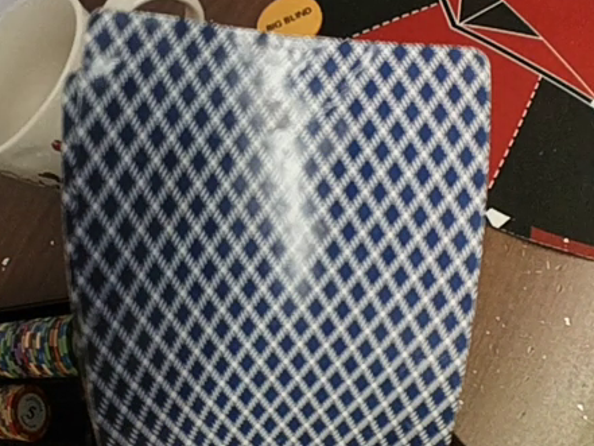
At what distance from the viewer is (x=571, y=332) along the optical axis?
217 millimetres

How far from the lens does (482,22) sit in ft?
0.88

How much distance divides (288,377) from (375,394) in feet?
0.04

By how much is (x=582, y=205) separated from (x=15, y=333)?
356 mm

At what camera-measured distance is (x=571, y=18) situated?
10.01 inches

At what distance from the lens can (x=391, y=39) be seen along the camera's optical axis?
0.28 m

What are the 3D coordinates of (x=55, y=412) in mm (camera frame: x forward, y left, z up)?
(264, 165, -133)

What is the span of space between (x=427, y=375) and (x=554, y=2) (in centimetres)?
31.1

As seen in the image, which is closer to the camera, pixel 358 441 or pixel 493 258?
pixel 358 441

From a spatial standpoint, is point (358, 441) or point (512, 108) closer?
point (358, 441)

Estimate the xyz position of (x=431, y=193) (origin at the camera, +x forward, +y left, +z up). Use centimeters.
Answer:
(6.1, -1.9, 0.4)

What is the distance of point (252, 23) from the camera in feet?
1.02

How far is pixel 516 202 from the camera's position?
0.24 m

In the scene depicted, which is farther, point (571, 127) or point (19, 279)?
point (19, 279)

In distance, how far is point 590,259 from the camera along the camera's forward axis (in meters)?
0.22

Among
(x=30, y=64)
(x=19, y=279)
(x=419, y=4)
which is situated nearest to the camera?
(x=30, y=64)

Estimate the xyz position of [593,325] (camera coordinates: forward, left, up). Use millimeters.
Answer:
(215, -167, -60)

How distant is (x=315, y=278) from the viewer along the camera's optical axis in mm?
61

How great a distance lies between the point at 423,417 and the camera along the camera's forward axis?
0.216 ft

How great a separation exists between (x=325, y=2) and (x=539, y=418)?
303mm

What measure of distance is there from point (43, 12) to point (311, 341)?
221mm

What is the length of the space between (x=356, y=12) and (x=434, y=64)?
0.868 ft

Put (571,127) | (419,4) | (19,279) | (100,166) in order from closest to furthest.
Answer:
(100,166)
(571,127)
(419,4)
(19,279)
